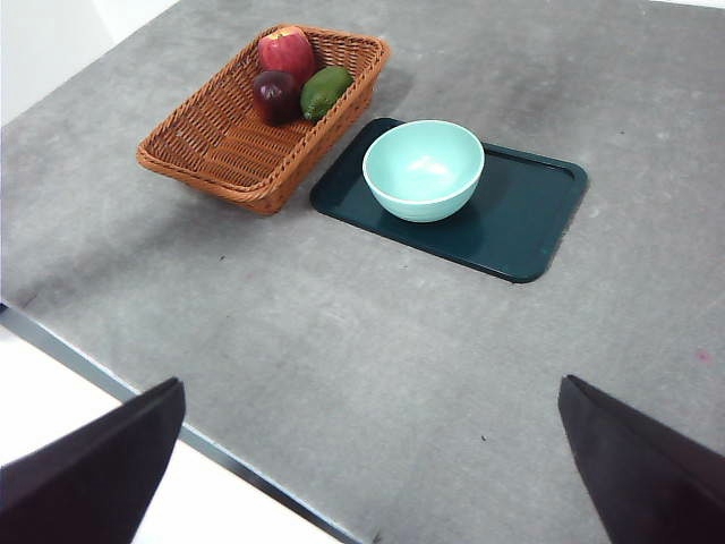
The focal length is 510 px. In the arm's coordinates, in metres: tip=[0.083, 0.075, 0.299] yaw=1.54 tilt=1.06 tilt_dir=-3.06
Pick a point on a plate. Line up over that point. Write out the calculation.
Plate: pixel (521, 214)
Where the gripper would land: below the image
Offset right in the image ≈ 0.099 m
Offset up in the image ≈ 0.317 m
Image right, in the arm's axes = (cos(yaw), sin(yaw)) = (cos(1.54), sin(1.54)) = (0.031, 1.000)
Image up, in the arm's axes = (-sin(yaw), cos(yaw)) = (-1.000, 0.031)
Move = offset right × image right + offset up × image up = 0.099 × (0.031, 1.000) + 0.317 × (-1.000, 0.031) = (-0.314, 0.109) m
Target = tip + move = (0.083, 0.075) + (-0.314, 0.109) = (-0.231, 0.184) m
Distance to move = √((-0.314)² + 0.109²) = 0.332 m
Already lined up (within 0.02 m)? 0.332 ≥ 0.02, so no
